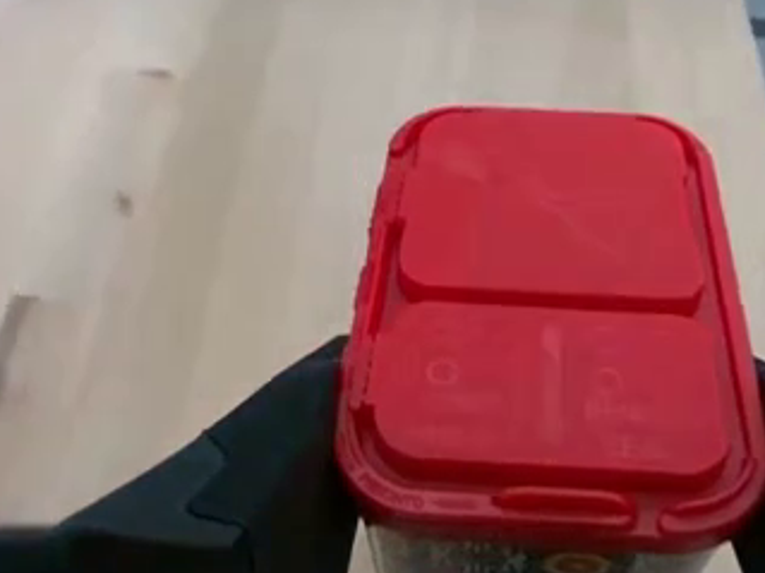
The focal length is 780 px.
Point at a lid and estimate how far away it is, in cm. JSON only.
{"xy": [550, 403], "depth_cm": 8.1}
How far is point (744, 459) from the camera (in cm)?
8.0
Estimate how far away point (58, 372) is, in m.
0.35
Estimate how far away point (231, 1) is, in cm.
27.8
